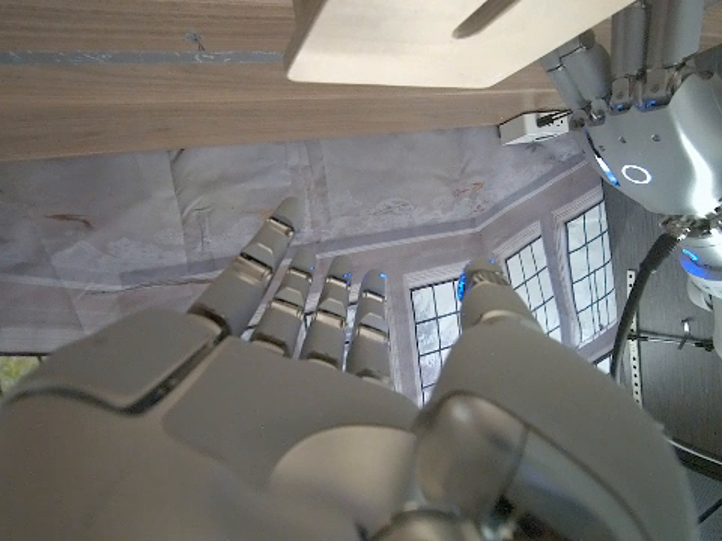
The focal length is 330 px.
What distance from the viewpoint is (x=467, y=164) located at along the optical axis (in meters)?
0.822

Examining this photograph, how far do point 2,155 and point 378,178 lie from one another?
0.587m

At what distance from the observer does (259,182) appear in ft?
1.979

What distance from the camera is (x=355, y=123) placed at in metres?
0.612

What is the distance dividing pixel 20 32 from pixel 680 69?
0.460 metres

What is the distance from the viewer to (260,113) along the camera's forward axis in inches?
19.16

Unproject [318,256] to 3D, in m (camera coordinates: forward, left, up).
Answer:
(0.638, 0.084, 0.025)

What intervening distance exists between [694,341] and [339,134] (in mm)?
2065

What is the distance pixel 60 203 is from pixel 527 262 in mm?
974

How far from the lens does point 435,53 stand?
0.181m

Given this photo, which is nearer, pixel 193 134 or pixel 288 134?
pixel 193 134

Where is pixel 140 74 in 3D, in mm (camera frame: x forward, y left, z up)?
(332, 223, 183)

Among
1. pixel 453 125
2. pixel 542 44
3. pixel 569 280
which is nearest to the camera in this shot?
pixel 542 44

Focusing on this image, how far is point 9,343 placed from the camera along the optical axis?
0.459 m

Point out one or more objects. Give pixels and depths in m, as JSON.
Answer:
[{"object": "pale box", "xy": [442, 38], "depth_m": 0.167}]

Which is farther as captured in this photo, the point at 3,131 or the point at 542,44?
the point at 3,131

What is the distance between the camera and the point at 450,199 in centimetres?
79.0

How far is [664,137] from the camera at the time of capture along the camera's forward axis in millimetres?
237
